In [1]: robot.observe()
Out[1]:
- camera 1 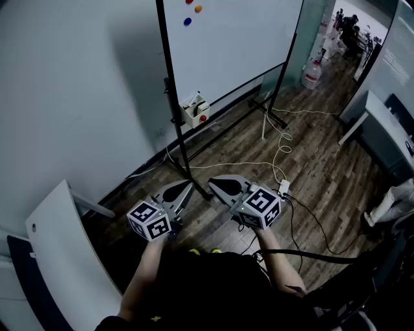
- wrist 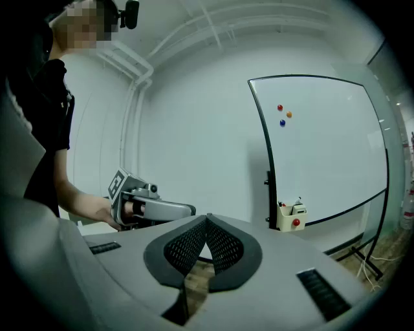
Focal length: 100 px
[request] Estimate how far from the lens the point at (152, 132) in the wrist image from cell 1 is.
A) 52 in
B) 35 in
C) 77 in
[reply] A)
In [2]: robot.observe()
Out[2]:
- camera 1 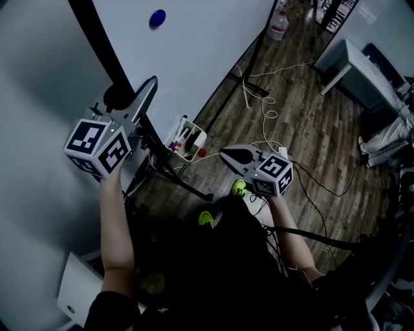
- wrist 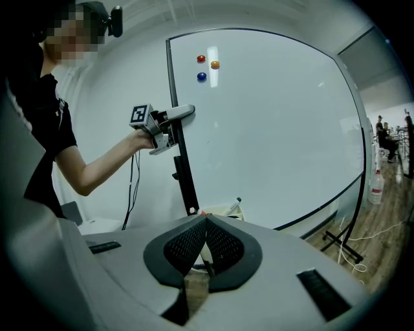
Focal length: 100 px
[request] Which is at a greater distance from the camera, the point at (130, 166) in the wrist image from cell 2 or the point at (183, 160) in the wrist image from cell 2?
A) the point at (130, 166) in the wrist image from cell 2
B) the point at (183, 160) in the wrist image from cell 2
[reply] A)
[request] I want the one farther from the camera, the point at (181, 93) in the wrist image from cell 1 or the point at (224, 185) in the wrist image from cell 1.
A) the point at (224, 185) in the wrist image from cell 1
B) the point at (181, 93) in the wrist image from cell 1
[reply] B)
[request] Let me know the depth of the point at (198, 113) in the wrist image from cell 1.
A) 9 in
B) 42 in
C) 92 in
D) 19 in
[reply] B)
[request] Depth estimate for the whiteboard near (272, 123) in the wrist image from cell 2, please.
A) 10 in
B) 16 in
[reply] A)
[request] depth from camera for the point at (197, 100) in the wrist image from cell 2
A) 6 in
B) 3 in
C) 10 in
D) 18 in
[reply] C)
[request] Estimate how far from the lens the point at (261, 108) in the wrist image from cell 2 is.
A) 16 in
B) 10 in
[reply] B)
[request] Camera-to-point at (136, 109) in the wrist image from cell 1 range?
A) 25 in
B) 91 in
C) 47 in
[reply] C)
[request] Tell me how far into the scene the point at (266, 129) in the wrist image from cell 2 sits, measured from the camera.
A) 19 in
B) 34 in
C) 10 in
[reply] C)
